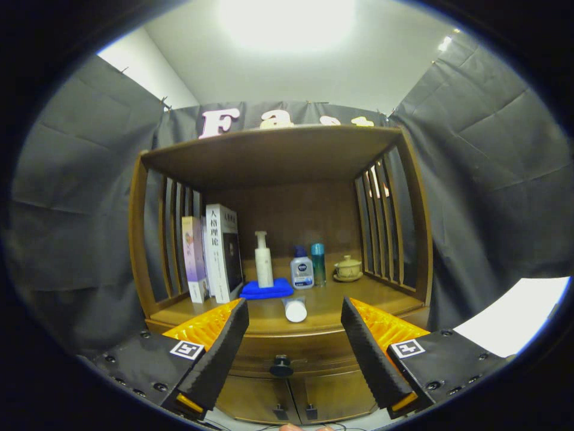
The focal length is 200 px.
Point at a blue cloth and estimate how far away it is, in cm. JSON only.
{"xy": [266, 290], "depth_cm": 45.4}
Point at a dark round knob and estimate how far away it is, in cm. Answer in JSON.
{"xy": [280, 366], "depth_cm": 24.8}
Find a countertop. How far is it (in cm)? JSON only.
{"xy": [329, 305], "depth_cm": 37.5}
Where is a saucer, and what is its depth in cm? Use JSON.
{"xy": [348, 279], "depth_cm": 52.3}
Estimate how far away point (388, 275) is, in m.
0.436
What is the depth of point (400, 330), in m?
0.084
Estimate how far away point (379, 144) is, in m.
0.378
